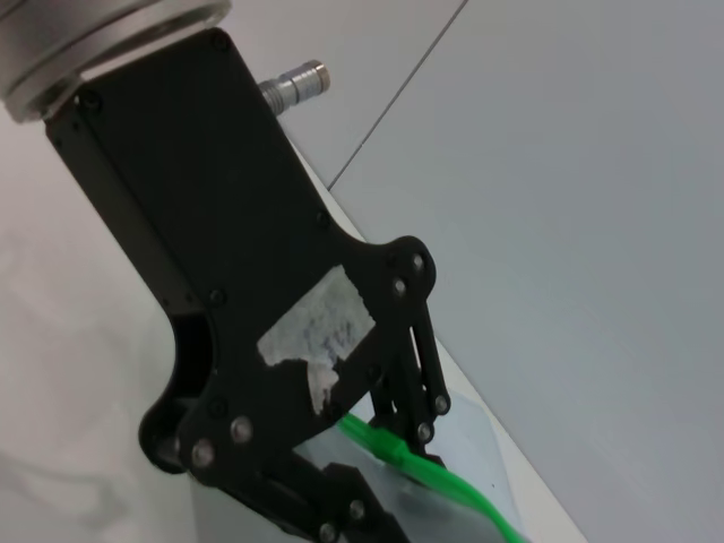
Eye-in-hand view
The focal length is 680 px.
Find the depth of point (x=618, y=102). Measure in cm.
46.9 cm.

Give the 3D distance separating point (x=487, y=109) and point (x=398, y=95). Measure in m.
That's roughly 0.093 m.

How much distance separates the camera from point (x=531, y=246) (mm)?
Depth: 506 mm.

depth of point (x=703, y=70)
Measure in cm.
Somewhere near 43.4 cm.

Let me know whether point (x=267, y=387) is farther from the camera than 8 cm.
yes

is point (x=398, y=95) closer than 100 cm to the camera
yes

